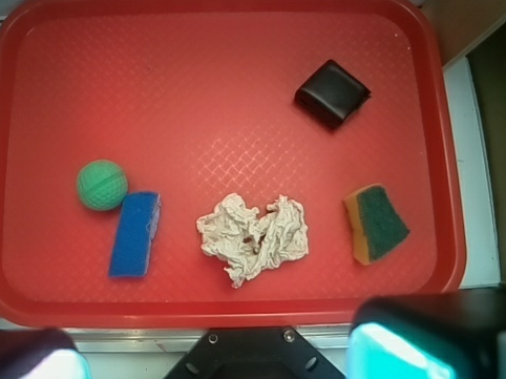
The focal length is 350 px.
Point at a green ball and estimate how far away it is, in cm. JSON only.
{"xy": [101, 184], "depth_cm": 25.8}
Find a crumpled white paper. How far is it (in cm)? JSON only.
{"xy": [253, 236], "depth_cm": 27.3}
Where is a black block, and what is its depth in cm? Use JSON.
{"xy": [332, 92], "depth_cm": 28.5}
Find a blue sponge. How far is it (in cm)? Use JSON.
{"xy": [133, 233], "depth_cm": 27.3}
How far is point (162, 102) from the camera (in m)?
0.303
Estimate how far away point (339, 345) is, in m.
0.283
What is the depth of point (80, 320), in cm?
27.4
